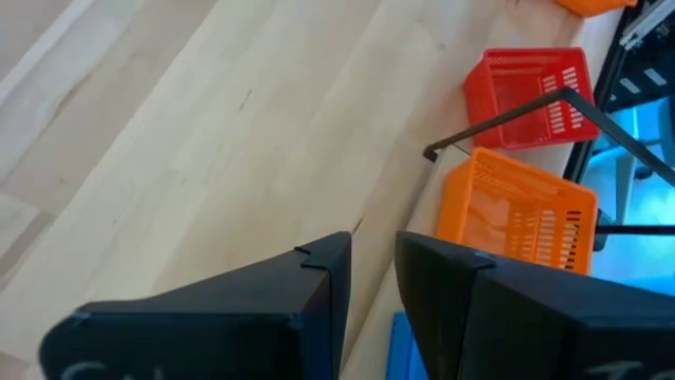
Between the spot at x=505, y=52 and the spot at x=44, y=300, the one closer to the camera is the spot at x=44, y=300.
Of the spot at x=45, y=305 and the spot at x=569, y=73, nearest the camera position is the spot at x=45, y=305.
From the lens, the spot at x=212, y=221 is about 324 mm away.
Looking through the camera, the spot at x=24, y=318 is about 271 mm away.
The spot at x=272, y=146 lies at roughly 348 mm from the camera.
